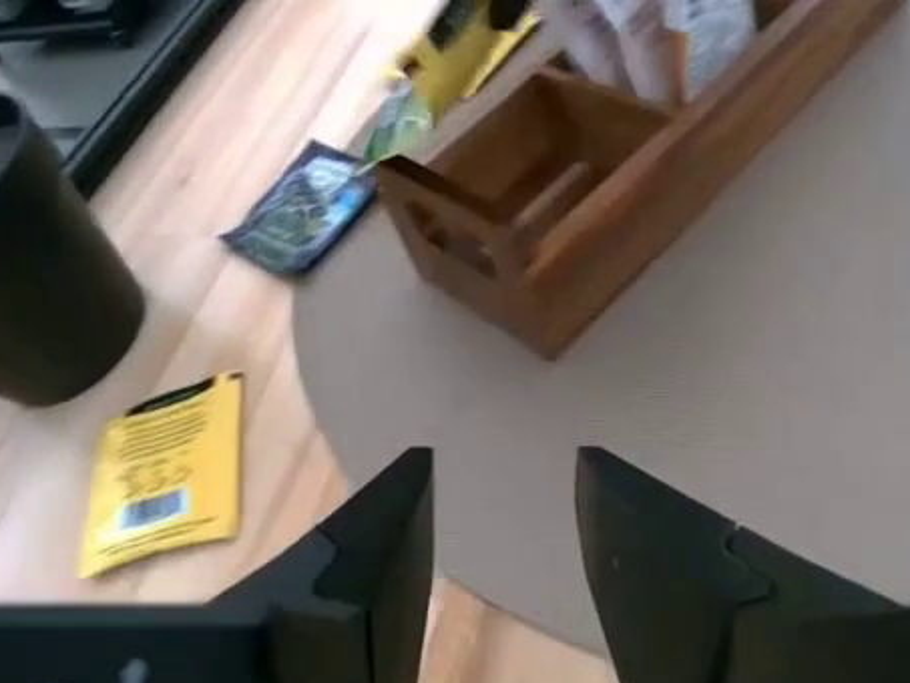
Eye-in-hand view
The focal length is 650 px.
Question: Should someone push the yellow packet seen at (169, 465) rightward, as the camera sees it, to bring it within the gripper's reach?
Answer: Yes

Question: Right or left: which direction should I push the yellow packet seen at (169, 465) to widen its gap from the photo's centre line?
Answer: Left

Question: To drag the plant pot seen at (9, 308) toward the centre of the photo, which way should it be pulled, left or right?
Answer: Right

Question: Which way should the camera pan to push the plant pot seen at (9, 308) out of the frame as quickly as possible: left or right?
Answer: Right

